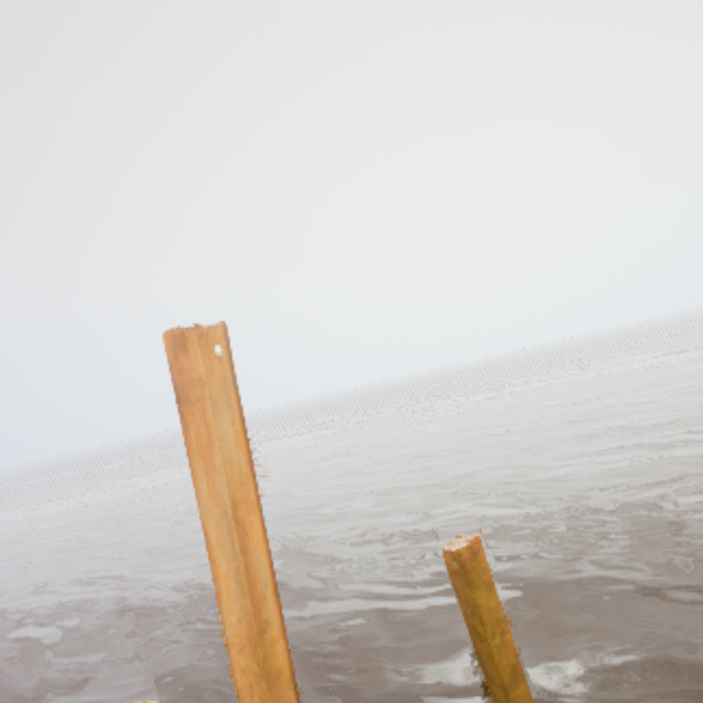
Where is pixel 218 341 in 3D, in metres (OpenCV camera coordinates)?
(-0.88, -0.02, 4.78)

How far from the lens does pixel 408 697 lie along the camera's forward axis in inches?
439

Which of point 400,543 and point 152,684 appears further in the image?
point 400,543

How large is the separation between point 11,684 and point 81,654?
5.75 ft

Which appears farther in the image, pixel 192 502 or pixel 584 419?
pixel 192 502

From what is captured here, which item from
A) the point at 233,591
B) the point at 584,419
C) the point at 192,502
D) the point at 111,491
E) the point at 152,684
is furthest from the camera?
the point at 111,491

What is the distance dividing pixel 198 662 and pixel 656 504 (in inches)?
527

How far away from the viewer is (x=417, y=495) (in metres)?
30.2

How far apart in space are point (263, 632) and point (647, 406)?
4195 centimetres

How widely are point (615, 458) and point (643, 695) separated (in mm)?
19612

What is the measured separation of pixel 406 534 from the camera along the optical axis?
23.2 metres

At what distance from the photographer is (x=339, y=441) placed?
7270 centimetres

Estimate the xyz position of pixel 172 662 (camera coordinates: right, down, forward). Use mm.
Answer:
(-4221, 7462, 15952)

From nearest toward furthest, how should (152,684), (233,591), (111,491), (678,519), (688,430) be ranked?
1. (233,591)
2. (152,684)
3. (678,519)
4. (688,430)
5. (111,491)

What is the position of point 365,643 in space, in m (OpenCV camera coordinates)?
(0.31, 6.31, 14.15)

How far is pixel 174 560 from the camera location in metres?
28.6

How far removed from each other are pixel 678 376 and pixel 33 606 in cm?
5058

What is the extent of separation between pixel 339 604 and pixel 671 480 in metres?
12.0

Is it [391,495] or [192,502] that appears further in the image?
[192,502]

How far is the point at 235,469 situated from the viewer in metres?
4.67

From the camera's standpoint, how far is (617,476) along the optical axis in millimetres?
24408

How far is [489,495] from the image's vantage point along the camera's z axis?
26.4 meters

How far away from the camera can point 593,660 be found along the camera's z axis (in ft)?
35.4
